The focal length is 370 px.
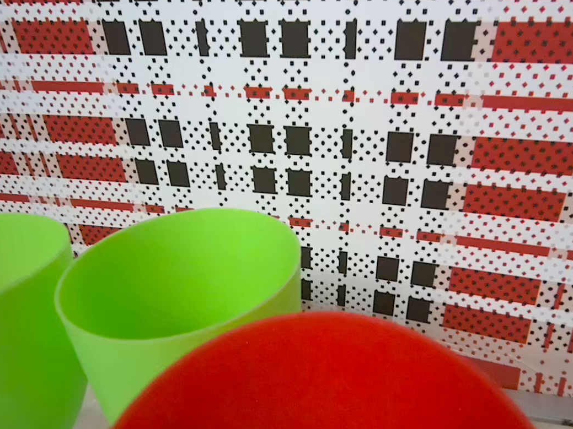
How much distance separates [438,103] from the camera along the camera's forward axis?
0.844ft

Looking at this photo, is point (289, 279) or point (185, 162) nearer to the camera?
point (289, 279)

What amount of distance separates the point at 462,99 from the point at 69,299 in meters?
0.25

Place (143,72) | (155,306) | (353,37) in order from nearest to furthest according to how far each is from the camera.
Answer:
(155,306)
(353,37)
(143,72)

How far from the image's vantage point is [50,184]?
0.38 metres

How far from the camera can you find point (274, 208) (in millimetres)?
329

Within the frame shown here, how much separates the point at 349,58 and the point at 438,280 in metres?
0.18

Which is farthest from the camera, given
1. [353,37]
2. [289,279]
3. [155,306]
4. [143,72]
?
[143,72]

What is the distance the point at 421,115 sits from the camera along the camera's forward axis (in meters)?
0.26

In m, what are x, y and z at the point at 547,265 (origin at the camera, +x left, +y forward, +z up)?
(-0.203, 0.271, -0.037)

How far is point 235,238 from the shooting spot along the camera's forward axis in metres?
0.18

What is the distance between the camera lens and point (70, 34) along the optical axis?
12.28 inches

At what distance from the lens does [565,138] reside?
239 mm

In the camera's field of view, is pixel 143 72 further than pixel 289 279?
Yes

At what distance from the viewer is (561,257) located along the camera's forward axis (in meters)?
0.27

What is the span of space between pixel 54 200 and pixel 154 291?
0.28m

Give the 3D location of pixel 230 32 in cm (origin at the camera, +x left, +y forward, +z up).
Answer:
(3.9, 28.0, 12.3)

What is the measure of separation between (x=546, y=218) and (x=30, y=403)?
0.32 meters

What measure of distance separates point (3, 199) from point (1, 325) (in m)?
0.34

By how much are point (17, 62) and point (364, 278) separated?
0.34 metres

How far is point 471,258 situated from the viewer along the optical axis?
28.9cm

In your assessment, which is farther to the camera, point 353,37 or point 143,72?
point 143,72

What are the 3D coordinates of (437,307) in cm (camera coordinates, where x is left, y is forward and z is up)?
(-13.4, 31.3, -7.6)
